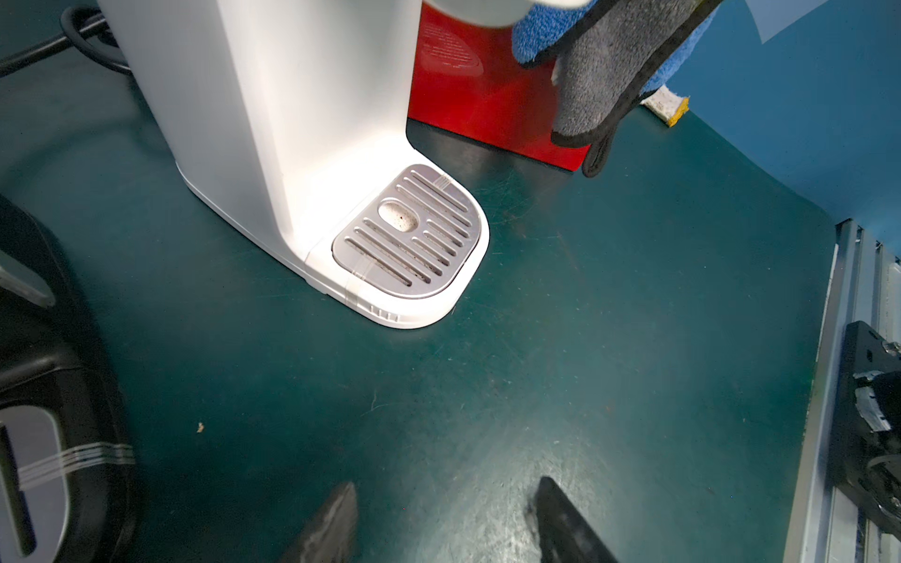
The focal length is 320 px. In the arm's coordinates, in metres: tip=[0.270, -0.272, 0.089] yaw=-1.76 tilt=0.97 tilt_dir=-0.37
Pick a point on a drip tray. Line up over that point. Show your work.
Drip tray: at (405, 245)
Where the gripper would land: (407, 464)
Error right in the image: about -0.011 m
Error up in the image: about 0.109 m
Image right, in the arm's axes = (cos(yaw), sin(yaw)) = (cos(-1.76), sin(-1.76)) = (-0.188, -0.982)
Image up, in the arm's axes = (-sin(yaw), cos(yaw)) = (0.982, -0.188)
Move = error right * image right + error up * image up = -0.011 * (-0.188, -0.982) + 0.109 * (0.982, -0.188) = (0.109, -0.010) m
Goal = tip + move = (0.270, -0.272) + (0.109, -0.010) = (0.379, -0.282) m
Length of the move = sqrt(0.109^2 + (-0.010)^2) = 0.109 m
Already lined up (within 0.02 m)? 0.109 >= 0.02, so no
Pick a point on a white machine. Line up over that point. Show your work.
White machine: at (273, 85)
Where the gripper would land: (407, 464)
Error right in the image: about -0.069 m
Error up in the image: about 0.111 m
Image right, in the arm's axes = (cos(yaw), sin(yaw)) = (cos(-1.76), sin(-1.76)) = (-0.188, -0.982)
Image up, in the arm's axes = (-sin(yaw), cos(yaw)) = (0.982, -0.188)
Move = error right * image right + error up * image up = -0.069 * (-0.188, -0.982) + 0.111 * (0.982, -0.188) = (0.122, 0.047) m
Goal = tip + move = (0.270, -0.272) + (0.122, 0.047) = (0.392, -0.225) m
Length of the move = sqrt(0.122^2 + 0.047^2) = 0.131 m
Already lined up (within 0.02 m)? 0.131 >= 0.02, so no
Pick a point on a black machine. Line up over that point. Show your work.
Black machine: at (73, 487)
Where the gripper would land: (407, 464)
Error right in the image: about -0.126 m
Error up in the image: about -0.008 m
Image right, in the arm's axes = (cos(yaw), sin(yaw)) = (cos(-1.76), sin(-1.76)) = (-0.188, -0.982)
Image up, in the arm's axes = (-sin(yaw), cos(yaw)) = (0.982, -0.188)
Move = error right * image right + error up * image up = -0.126 * (-0.188, -0.982) + (-0.008) * (0.982, -0.188) = (0.016, 0.125) m
Goal = tip + move = (0.270, -0.272) + (0.016, 0.125) = (0.286, -0.147) m
Length of the move = sqrt(0.016^2 + 0.125^2) = 0.126 m
Already lined up (within 0.02 m)? 0.126 >= 0.02, so no
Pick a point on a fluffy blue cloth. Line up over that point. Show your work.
Fluffy blue cloth: at (539, 30)
Where the gripper would land: (407, 464)
Error right in the image: about 0.052 m
Error up in the image: about 0.215 m
Image right, in the arm's axes = (cos(yaw), sin(yaw)) = (cos(-1.76), sin(-1.76)) = (-0.188, -0.982)
Image up, in the arm's axes = (-sin(yaw), cos(yaw)) = (0.982, -0.188)
Move = error right * image right + error up * image up = 0.052 * (-0.188, -0.982) + 0.215 * (0.982, -0.188) = (0.201, -0.091) m
Goal = tip + move = (0.270, -0.272) + (0.201, -0.091) = (0.471, -0.363) m
Length of the move = sqrt(0.201^2 + (-0.091)^2) = 0.221 m
Already lined up (within 0.02 m)? 0.221 >= 0.02, so no
